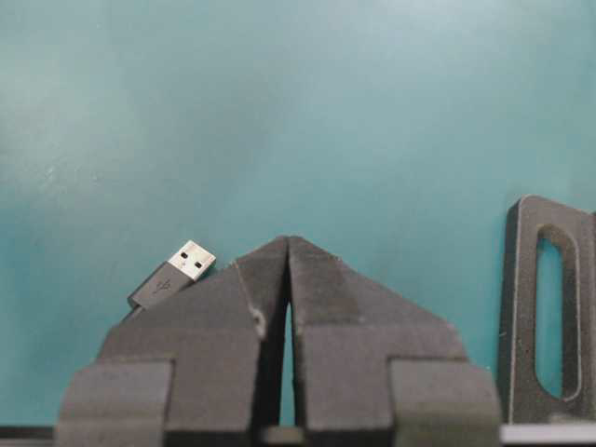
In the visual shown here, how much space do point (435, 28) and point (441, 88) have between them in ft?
0.141

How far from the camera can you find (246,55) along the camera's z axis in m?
0.276

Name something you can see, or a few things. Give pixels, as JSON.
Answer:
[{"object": "USB", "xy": [175, 275]}]

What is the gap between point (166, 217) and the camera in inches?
8.76

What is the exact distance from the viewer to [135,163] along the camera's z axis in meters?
0.233

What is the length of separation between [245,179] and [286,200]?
19 mm

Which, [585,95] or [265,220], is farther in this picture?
[585,95]

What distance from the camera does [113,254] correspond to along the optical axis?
0.211 meters

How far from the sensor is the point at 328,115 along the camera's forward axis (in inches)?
10.40

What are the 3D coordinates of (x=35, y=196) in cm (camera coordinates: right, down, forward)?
(-9.3, -1.2, 21.7)

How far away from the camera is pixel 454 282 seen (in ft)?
0.755

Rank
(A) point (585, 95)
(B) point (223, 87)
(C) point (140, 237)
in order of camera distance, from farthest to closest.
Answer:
1. (A) point (585, 95)
2. (B) point (223, 87)
3. (C) point (140, 237)

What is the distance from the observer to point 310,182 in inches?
9.47

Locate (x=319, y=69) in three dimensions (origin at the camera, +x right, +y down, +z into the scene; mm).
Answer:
(12, -75, 280)

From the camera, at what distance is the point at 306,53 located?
0.285 metres

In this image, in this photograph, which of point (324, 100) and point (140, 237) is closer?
point (140, 237)

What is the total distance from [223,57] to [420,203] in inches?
4.34

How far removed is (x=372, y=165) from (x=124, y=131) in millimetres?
101
